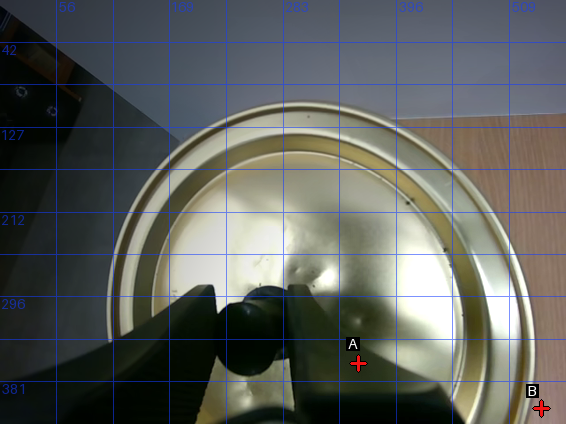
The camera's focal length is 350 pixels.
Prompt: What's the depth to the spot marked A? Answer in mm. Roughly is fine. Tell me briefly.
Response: Roughly 64 mm.

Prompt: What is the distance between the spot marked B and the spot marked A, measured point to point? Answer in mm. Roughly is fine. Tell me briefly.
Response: Around 310 mm.

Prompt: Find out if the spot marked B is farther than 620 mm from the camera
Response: No.

